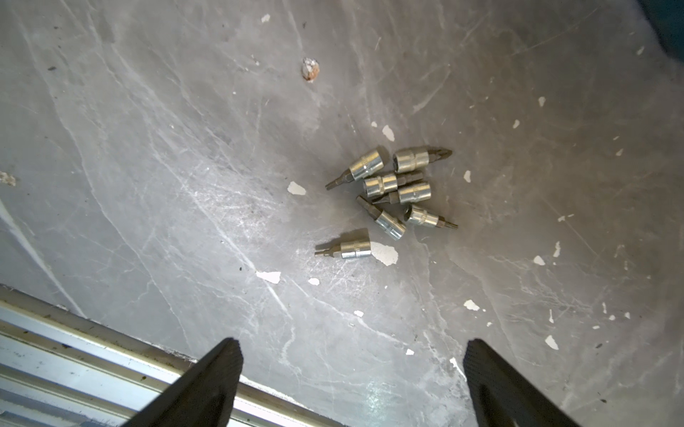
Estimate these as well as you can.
Of point (x=308, y=70) and point (x=304, y=414), the one with the larger depth is point (x=304, y=414).
Of the two, point (x=79, y=319) and point (x=415, y=408), the one nearest the camera is point (x=79, y=319).
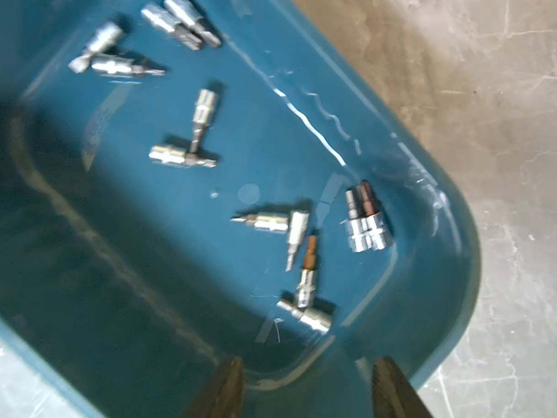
Of the two, point (x=62, y=297) and the box floor seen at (x=119, y=205), the one nearest the camera is point (x=62, y=297).
